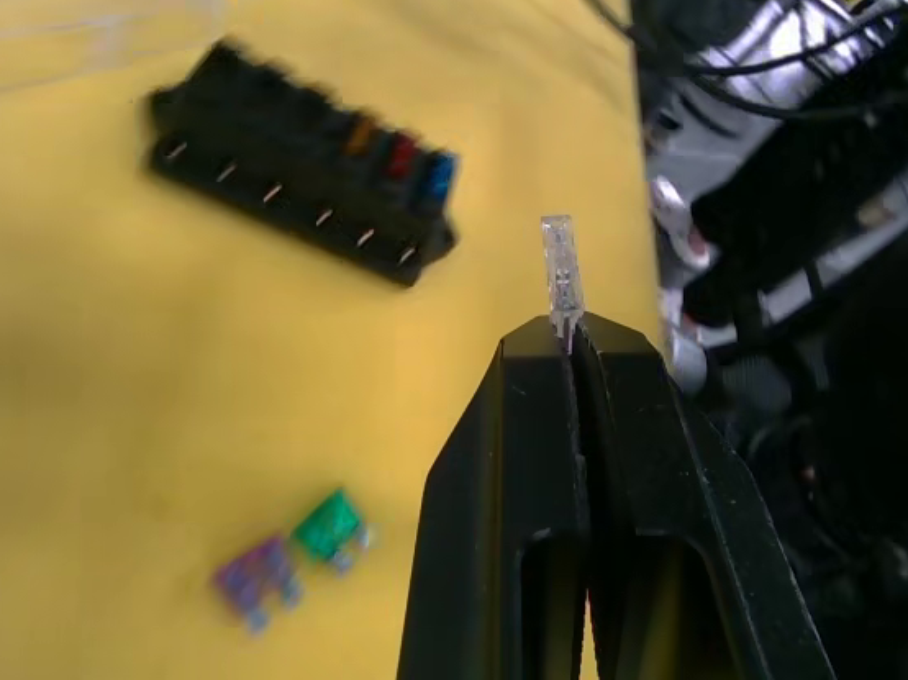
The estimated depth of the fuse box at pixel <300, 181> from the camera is 20 cm.
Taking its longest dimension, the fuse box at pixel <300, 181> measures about 10 cm.
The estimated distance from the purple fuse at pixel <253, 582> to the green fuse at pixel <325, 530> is 2 cm.
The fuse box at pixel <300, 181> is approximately 4 cm in width.
